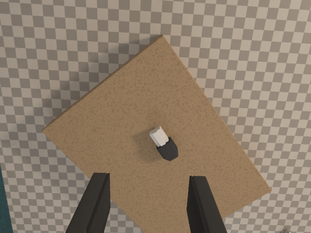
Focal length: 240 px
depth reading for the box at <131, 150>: 23.1cm.
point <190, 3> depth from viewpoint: 21.3cm.
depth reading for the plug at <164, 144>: 21.6cm.
